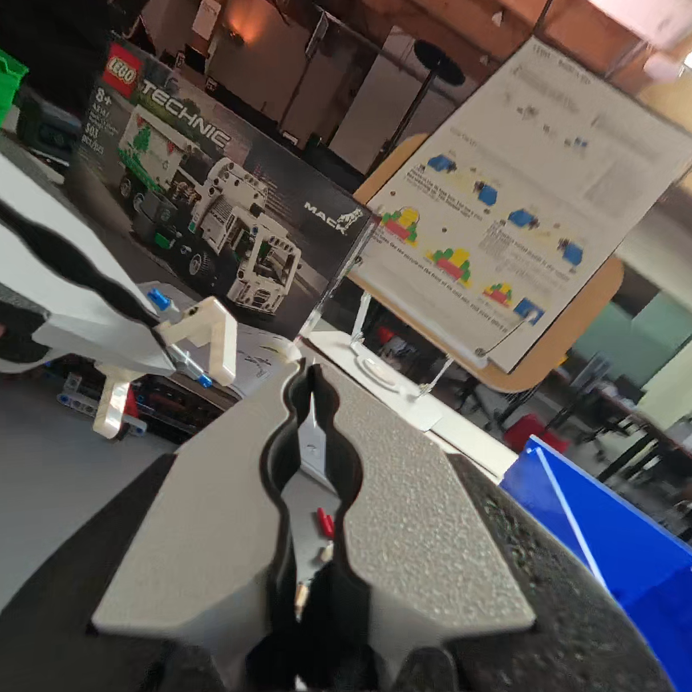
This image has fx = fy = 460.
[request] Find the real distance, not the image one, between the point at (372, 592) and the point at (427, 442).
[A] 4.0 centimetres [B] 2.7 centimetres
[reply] [A] 4.0 centimetres
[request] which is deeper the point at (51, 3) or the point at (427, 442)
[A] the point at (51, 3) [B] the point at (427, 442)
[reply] [A] the point at (51, 3)
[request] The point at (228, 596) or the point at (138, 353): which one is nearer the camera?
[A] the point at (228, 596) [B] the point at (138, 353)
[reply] [A] the point at (228, 596)
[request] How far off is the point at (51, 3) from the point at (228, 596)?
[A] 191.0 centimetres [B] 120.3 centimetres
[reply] [A] 191.0 centimetres
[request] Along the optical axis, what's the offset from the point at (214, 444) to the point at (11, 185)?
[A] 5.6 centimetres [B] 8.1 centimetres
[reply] [B] 8.1 centimetres
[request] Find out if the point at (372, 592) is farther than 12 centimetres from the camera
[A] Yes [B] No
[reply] [B] No
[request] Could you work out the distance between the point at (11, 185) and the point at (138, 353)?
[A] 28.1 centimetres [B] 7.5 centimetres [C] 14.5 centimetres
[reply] [B] 7.5 centimetres
